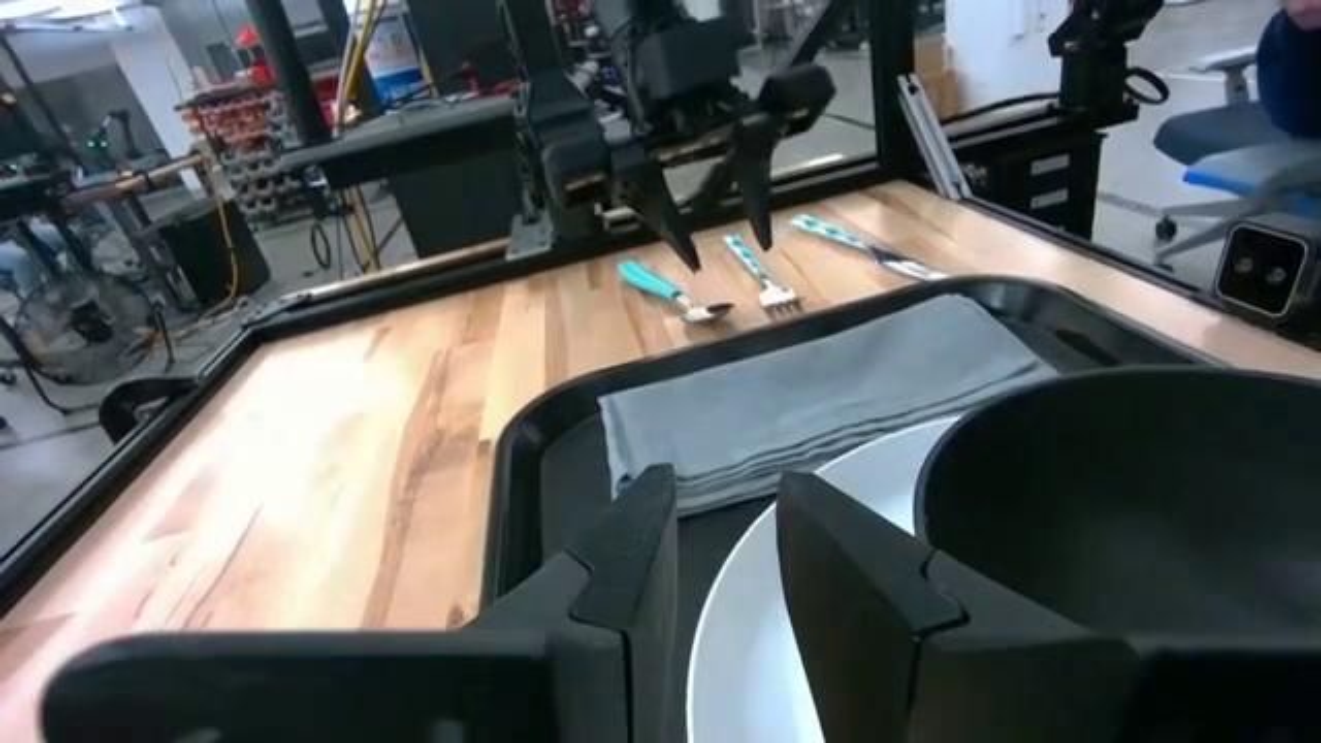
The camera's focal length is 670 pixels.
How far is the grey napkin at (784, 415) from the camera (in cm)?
38.8
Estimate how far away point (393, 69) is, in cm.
116.5
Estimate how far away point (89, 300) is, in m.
2.845
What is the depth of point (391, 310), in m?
0.685
